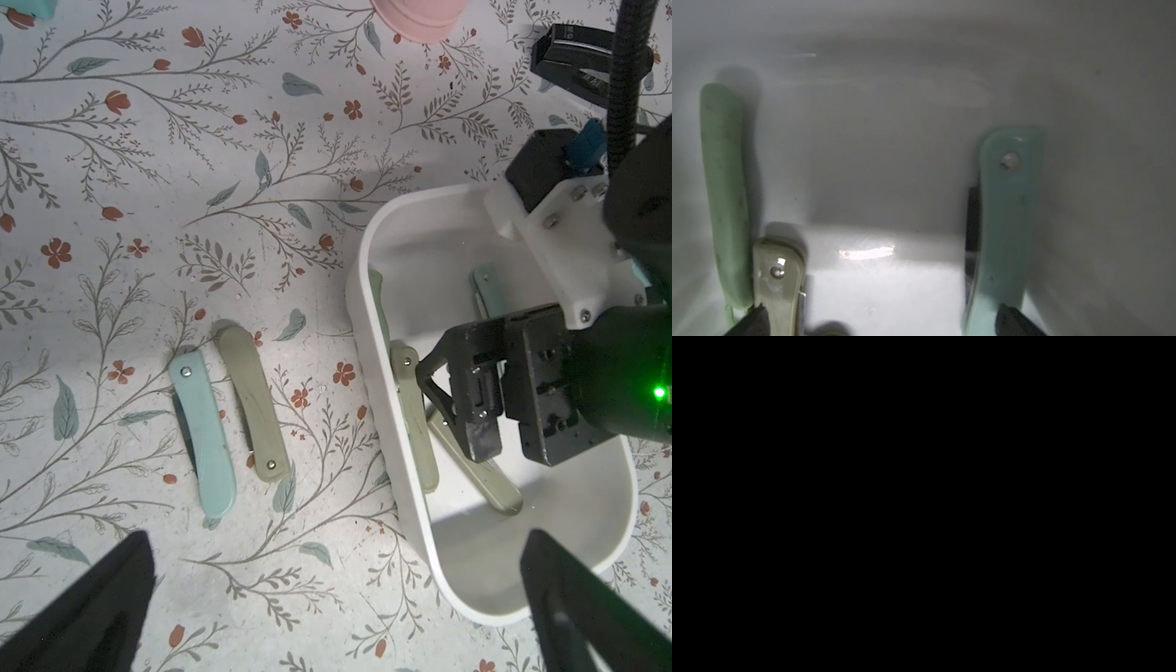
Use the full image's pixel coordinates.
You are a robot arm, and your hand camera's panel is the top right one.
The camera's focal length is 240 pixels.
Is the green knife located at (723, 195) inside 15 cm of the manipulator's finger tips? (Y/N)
Y.
